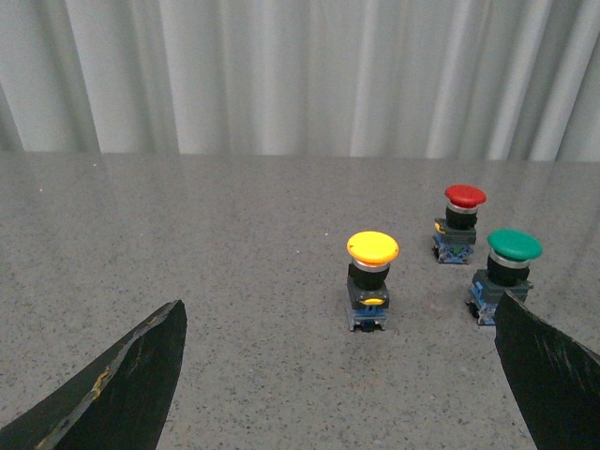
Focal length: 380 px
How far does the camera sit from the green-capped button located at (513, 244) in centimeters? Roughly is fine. Close to 29 cm.
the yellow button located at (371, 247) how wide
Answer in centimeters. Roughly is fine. About 4 cm, judging by the image.
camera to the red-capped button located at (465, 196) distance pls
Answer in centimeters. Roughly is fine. That's 36 cm.
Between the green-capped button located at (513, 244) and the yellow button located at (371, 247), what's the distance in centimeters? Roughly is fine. About 11 cm apart.
